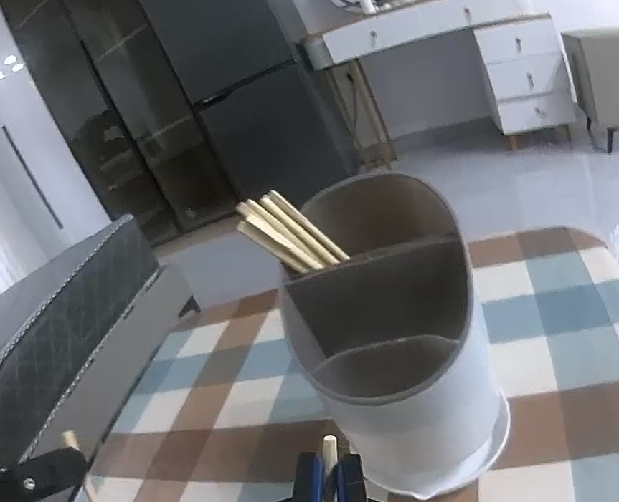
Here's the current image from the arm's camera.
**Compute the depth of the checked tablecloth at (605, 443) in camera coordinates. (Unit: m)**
0.217 m

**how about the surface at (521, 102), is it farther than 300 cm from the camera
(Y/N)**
N

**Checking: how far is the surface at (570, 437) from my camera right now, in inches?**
9.2 in

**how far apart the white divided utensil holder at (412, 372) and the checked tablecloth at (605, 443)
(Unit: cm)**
14.9 cm

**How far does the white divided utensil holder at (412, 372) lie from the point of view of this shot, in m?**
0.212 m

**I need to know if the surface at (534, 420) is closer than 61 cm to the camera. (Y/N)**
Y

